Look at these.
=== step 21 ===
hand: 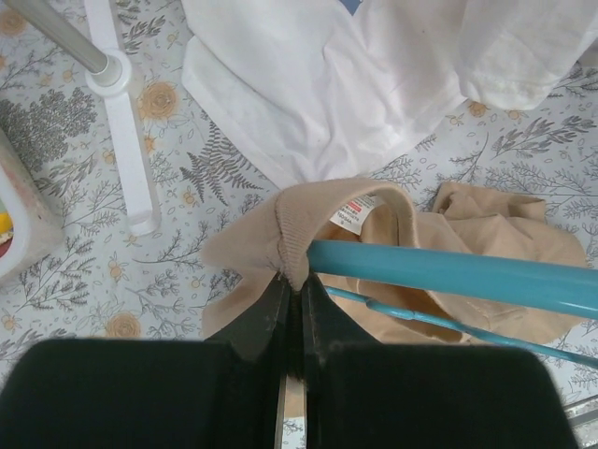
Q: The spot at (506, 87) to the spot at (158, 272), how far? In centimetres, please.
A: 36.8 centimetres
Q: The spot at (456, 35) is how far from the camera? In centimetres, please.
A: 32.7 centimetres
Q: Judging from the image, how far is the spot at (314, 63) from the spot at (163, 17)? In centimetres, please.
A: 19.8 centimetres
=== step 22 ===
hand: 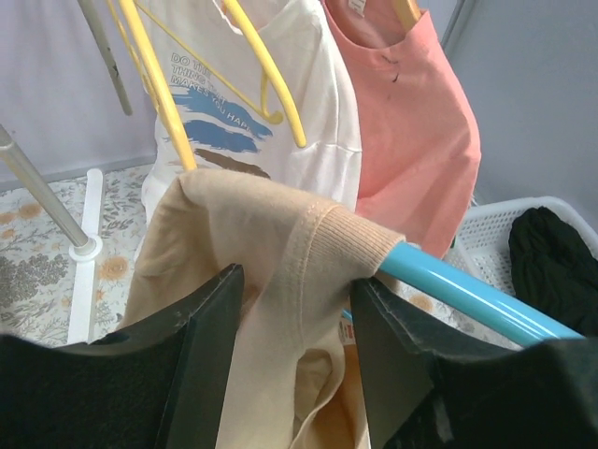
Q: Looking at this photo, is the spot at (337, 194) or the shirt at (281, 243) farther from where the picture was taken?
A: the spot at (337, 194)
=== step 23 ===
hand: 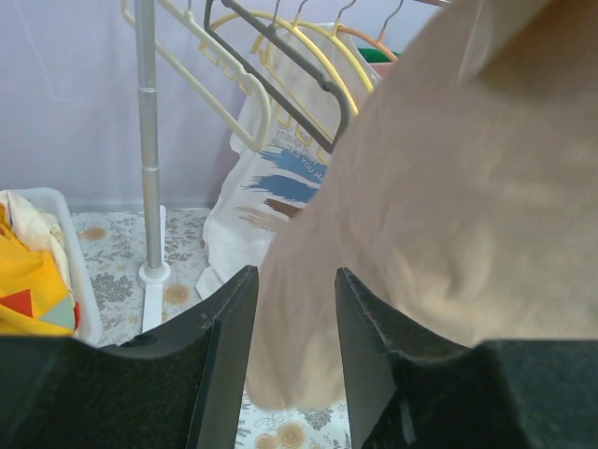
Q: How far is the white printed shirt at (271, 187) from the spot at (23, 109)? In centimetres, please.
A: 44.6 centimetres
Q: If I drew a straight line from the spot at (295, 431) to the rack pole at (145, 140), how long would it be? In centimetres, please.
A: 47.9 centimetres
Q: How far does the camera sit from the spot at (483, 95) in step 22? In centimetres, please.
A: 77.6 centimetres
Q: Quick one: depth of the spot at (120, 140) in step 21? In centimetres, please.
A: 40.0 centimetres
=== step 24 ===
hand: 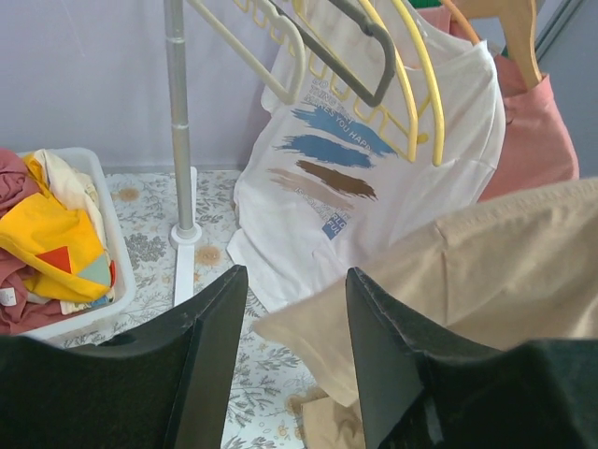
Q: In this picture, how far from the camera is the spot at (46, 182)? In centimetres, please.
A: 57.5 centimetres
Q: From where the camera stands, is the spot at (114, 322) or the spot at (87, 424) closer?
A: the spot at (87, 424)
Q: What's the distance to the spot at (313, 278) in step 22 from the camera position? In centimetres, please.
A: 12.6 centimetres
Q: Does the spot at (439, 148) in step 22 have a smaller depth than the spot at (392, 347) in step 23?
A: no
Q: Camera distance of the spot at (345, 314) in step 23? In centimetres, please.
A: 11.8 centimetres
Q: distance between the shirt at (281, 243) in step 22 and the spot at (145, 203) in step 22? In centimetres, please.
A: 61.5 centimetres
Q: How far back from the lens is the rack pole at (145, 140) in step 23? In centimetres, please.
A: 48.3 centimetres
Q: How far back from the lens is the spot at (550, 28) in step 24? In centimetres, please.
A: 81.1 centimetres
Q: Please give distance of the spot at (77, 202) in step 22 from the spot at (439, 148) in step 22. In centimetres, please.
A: 65.8 centimetres
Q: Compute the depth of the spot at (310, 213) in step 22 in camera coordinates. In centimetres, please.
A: 12.0 centimetres
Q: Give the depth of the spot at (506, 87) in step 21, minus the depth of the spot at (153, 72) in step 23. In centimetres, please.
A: -19.1 centimetres
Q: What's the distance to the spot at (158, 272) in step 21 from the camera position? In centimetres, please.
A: 40.4 centimetres
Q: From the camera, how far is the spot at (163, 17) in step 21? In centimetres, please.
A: 43.0 centimetres
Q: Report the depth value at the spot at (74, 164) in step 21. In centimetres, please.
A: 42.2 centimetres
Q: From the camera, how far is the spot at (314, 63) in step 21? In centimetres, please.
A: 39.0 centimetres
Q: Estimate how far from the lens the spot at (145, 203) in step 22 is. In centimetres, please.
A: 67.4 centimetres
